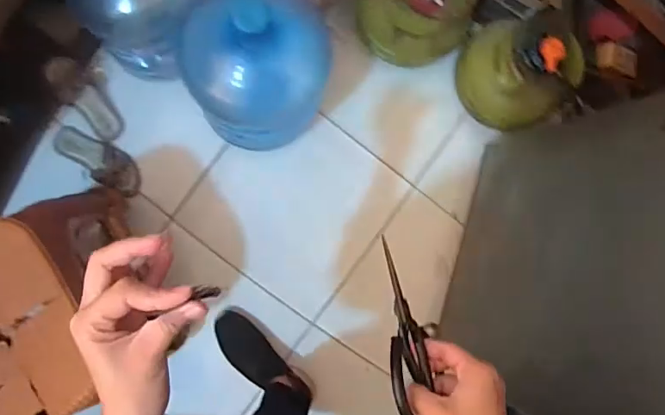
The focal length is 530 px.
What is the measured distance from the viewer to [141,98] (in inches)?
90.62

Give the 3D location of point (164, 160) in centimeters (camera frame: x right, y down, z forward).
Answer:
(-39.2, -10.6, 119.3)

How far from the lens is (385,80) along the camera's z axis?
50.67 inches

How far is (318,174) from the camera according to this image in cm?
152.7

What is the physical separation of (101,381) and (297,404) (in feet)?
2.893

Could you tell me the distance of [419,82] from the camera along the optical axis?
127.5 centimetres

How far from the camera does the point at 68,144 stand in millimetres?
1134

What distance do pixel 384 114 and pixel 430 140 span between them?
0.131 meters

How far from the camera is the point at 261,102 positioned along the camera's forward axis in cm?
94.3

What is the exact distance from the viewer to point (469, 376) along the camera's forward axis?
384 millimetres

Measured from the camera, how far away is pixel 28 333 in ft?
2.063

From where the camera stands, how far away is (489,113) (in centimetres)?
115.5

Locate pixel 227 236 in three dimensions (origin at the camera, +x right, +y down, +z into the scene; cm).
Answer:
(-24.8, 7.1, 124.1)

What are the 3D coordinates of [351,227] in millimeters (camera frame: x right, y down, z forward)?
(45, 48, 1285)
